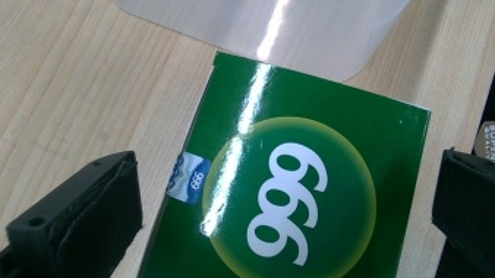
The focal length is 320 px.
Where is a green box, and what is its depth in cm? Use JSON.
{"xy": [276, 243], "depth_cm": 9.7}
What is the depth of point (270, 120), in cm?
10.5
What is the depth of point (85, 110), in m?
0.193
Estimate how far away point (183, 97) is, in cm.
19.1
